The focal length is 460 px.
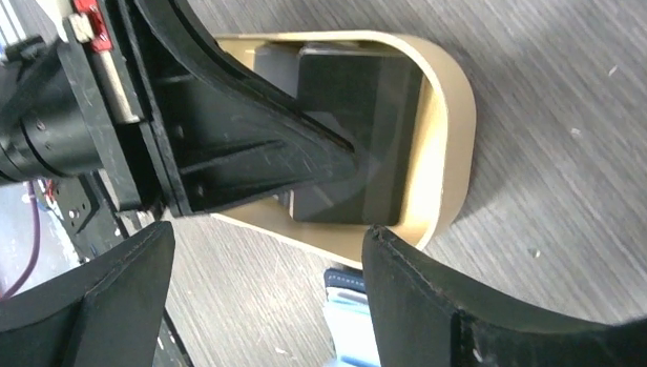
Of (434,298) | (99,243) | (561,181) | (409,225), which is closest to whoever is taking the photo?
(434,298)

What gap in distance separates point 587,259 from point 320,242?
11.0 cm

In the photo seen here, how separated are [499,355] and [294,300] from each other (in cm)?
24.4

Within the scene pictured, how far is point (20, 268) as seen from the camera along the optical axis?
23.72 inches

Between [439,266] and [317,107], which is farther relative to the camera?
[317,107]

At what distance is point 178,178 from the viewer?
0.596 ft

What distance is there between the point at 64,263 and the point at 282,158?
0.441 metres

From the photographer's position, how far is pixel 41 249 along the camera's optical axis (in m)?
0.536

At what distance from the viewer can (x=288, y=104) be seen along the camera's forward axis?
18.7 centimetres

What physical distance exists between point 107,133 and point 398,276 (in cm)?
12.1

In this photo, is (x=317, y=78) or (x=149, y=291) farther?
(x=317, y=78)

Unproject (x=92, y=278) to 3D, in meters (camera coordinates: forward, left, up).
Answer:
(0.090, 0.048, -0.020)

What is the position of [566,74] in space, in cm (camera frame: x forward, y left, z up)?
(18.4, -9.3, 4.2)

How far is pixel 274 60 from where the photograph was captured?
0.215 meters

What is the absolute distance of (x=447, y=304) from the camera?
83mm

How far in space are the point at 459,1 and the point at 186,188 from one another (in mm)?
141

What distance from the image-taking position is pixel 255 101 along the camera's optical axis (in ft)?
0.571

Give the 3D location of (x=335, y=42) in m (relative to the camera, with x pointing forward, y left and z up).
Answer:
(0.195, -0.005, 0.060)

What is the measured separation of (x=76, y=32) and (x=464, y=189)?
16.9cm

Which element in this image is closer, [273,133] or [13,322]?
[13,322]

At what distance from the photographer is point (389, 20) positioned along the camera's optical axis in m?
0.219

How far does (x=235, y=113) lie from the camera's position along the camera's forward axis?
0.577ft

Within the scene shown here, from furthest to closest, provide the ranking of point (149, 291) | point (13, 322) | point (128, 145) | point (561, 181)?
point (561, 181), point (128, 145), point (149, 291), point (13, 322)
